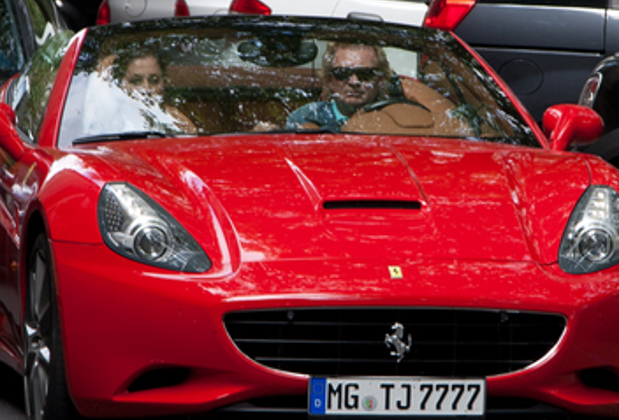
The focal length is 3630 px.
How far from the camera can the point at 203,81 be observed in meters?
13.0

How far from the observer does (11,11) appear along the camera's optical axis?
18999 mm

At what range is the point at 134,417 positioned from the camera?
11058 millimetres

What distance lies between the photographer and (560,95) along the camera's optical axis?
19.4 metres

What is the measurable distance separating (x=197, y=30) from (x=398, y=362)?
2970mm

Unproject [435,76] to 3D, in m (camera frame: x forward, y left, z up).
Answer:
(13.34, -0.46, 0.49)

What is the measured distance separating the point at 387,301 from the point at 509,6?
29.8 feet

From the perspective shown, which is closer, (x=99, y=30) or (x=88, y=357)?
(x=88, y=357)

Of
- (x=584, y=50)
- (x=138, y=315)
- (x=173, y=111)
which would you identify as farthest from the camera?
(x=584, y=50)

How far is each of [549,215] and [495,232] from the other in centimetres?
26

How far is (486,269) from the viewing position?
1093cm

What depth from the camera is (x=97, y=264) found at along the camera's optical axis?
10.9 meters

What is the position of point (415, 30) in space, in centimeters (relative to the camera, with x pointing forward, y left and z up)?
(1412, -41, 70)

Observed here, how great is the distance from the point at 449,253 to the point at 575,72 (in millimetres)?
8459

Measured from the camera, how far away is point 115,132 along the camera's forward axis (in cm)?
1246

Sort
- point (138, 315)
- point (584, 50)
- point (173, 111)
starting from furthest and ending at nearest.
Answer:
point (584, 50)
point (173, 111)
point (138, 315)

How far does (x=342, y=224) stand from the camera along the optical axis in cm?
1114

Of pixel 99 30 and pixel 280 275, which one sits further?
pixel 99 30

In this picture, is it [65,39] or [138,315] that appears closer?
[138,315]

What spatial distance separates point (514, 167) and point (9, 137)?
1.91 meters

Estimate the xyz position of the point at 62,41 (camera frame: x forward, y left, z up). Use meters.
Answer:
(14.23, 0.97, 0.66)

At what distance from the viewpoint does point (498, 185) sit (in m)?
11.6

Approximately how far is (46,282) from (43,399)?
1.22 feet
